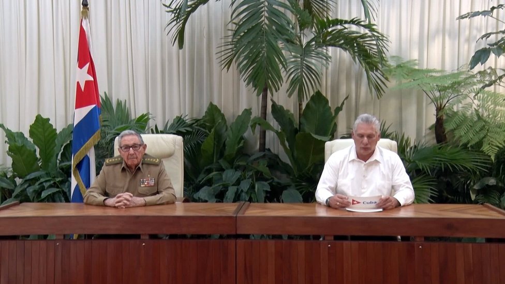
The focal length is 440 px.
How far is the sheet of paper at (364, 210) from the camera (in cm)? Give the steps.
Edges: (345, 209), (382, 210)
Real size ≈ 19.3 cm
Apparent size = sqrt((382 - 345)^2 + (210 - 209)^2) = 37 px
Depth = focal length * real size / apparent size = 440 * 19.3 / 37 = 229.5 cm
